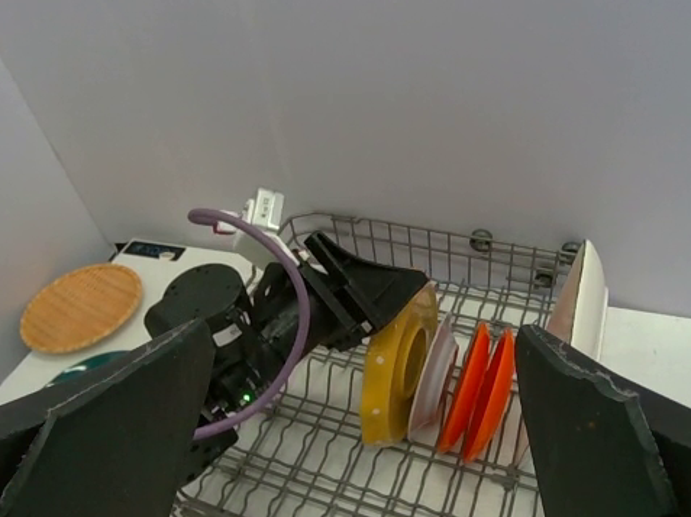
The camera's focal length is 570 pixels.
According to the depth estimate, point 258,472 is 64.2 centimetres from the camera.
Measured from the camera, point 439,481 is 60.3 centimetres away.
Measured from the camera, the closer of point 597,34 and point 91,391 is point 91,391.
